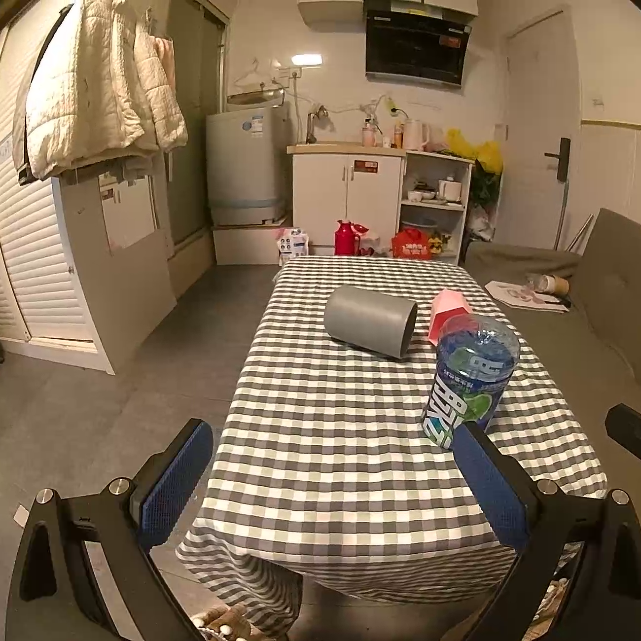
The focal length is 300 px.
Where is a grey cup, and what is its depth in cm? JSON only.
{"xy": [371, 321], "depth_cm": 34.0}
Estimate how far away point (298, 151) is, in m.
1.665
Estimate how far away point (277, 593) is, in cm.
23.9
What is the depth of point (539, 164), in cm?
129.7
